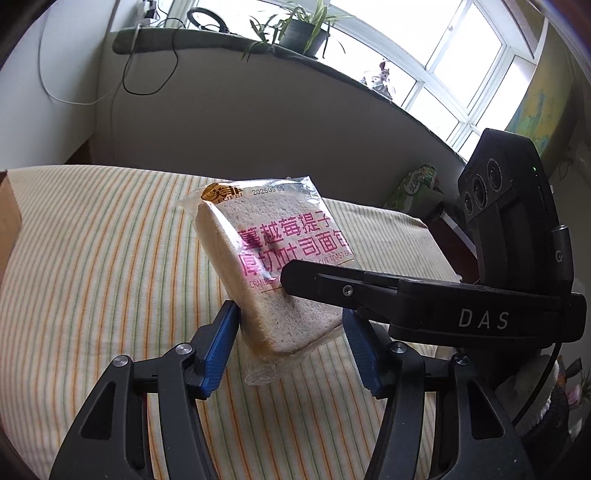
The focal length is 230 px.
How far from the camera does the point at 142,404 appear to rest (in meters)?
0.050

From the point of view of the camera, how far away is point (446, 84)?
106.8 cm

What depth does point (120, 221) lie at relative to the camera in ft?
0.550

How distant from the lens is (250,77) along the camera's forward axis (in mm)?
443

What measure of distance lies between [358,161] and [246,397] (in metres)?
0.744

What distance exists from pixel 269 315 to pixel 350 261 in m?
0.060

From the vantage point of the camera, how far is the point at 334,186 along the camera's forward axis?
767mm

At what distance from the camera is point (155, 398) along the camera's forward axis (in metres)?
0.098

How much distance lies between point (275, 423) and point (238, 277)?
104 mm

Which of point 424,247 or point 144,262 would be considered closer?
point 144,262

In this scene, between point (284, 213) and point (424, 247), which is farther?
point (424, 247)

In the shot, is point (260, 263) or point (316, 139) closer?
point (260, 263)

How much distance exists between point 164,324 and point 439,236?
916 millimetres

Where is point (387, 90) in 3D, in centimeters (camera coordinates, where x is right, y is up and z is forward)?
(32.6, 52.5, 58.9)

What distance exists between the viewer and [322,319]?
11.1 cm

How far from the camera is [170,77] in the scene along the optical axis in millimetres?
384

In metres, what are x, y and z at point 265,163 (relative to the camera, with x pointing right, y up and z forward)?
(-0.075, 0.245, 0.641)
